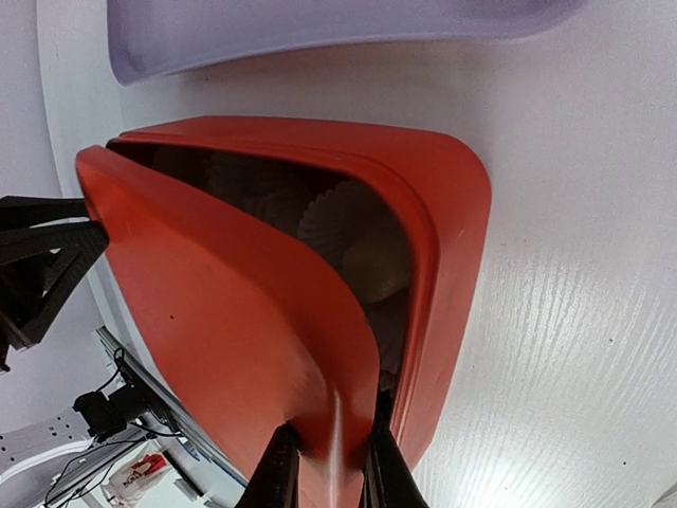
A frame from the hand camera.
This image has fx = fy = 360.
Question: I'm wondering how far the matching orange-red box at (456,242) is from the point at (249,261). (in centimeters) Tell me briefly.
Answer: It's about 5.4 centimetres.

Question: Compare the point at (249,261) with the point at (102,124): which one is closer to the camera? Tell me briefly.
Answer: the point at (249,261)

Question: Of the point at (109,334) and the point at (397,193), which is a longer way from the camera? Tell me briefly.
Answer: The point at (109,334), it's more distant.

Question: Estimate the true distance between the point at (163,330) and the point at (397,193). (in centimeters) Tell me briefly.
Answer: About 11.4 centimetres apart.

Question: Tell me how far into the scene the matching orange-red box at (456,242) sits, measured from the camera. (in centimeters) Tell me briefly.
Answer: Depth: 9.1 centimetres.

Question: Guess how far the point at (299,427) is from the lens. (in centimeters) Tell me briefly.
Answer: Looks like 7.7 centimetres.

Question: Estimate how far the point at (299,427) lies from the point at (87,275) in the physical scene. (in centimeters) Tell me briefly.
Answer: 70.5 centimetres or so.

